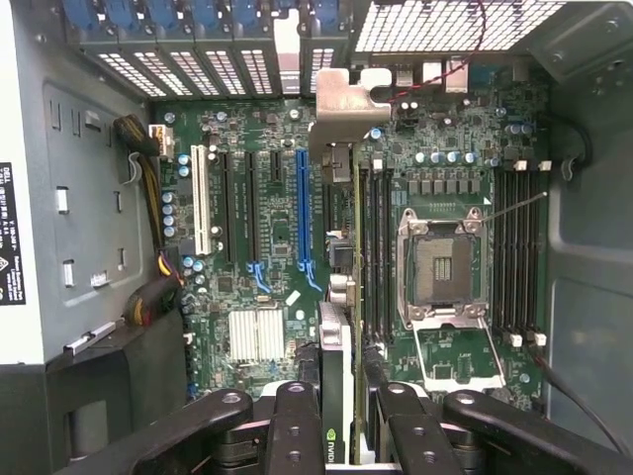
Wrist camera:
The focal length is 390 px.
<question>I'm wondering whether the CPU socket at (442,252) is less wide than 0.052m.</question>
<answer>No</answer>
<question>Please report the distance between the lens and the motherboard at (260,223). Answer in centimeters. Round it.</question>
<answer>The motherboard at (260,223) sits about 32cm away.</answer>
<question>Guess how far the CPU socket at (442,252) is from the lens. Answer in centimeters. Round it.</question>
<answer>I'd estimate 32cm.</answer>
